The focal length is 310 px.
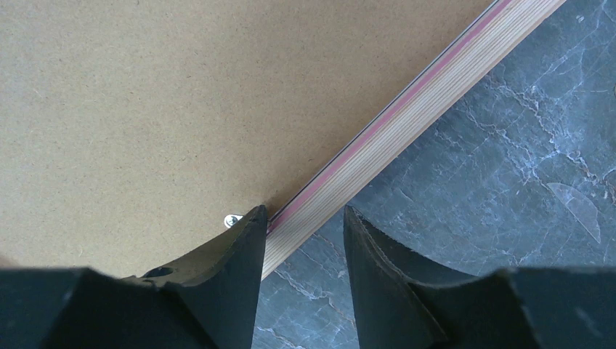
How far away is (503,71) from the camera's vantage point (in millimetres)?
147

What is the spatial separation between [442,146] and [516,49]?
54 millimetres

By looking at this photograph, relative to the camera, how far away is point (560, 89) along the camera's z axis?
0.496 ft

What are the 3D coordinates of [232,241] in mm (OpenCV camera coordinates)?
(-23, 20, 97)

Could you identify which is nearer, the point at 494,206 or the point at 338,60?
the point at 338,60

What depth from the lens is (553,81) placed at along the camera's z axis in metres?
0.150

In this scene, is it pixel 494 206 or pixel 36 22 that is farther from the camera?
pixel 494 206

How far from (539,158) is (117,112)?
21.2 centimetres

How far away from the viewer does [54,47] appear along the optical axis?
0.134 metres

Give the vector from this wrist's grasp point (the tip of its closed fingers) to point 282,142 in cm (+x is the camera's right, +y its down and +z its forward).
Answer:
(-1.0, -3.3, 0.3)

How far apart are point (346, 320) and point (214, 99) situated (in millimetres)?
150

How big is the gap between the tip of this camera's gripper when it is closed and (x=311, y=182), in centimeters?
1.4

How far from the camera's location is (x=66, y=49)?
0.135 metres

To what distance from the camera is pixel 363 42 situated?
0.140 meters

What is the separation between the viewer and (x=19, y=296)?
32 mm

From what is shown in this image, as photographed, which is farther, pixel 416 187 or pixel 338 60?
pixel 416 187

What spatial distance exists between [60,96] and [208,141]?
0.222ft

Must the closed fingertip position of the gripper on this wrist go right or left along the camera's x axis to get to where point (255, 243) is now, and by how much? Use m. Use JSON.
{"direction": "left", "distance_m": 0.018}

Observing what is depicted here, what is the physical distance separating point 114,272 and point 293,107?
134 mm

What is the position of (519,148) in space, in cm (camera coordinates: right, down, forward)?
(11.0, -1.4, 16.1)

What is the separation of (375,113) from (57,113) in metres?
0.148

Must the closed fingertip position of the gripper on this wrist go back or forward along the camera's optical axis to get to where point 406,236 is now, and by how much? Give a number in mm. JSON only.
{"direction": "forward", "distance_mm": 26}

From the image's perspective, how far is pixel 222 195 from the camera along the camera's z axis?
0.161m

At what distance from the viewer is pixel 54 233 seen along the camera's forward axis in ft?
0.534

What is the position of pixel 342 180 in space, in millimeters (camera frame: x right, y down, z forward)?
(16, 2, 143)
